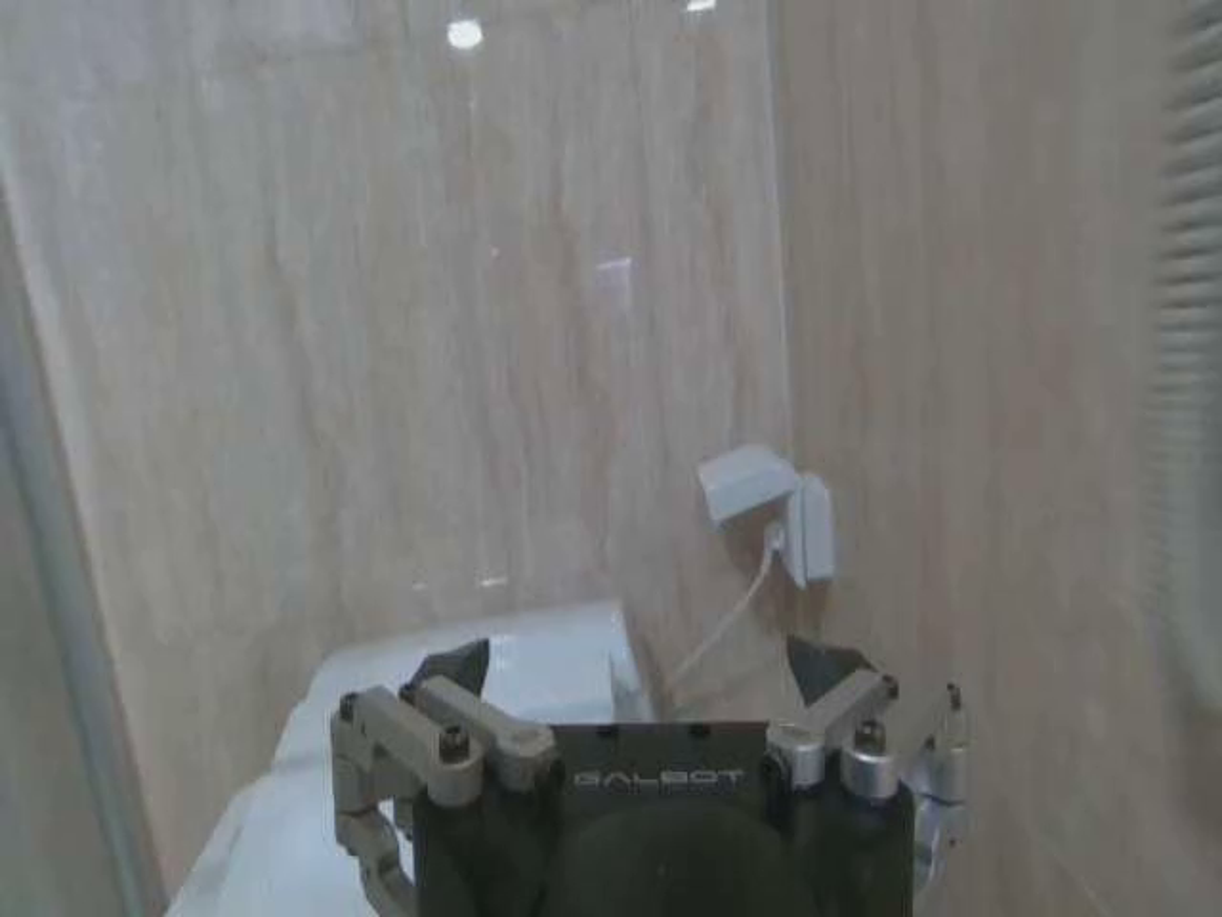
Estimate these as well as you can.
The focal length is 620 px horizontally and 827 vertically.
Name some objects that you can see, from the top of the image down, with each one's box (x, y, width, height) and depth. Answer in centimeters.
1. white electrical socket cover: [699, 445, 103, 78]; 78.9 cm
2. white power cord: [664, 523, 121, 172]; 83.2 cm

